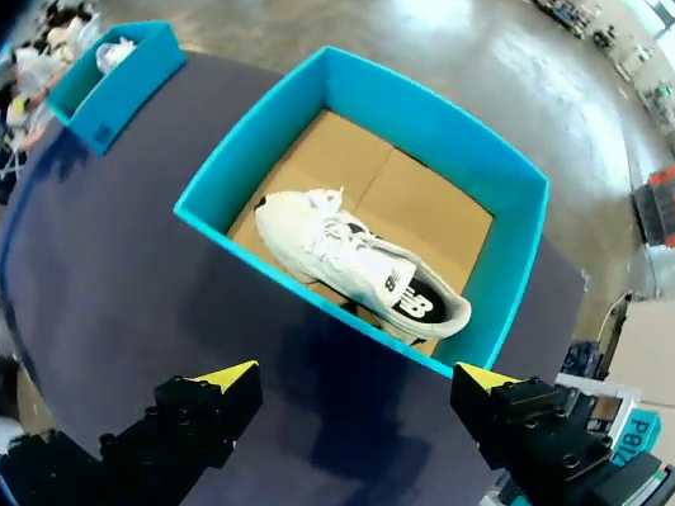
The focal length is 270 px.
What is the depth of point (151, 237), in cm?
34.1
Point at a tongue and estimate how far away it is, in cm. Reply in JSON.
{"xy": [388, 272], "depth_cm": 28.0}
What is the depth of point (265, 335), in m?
0.352
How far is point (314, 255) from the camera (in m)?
0.292
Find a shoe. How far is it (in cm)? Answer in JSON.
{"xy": [319, 242], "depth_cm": 28.8}
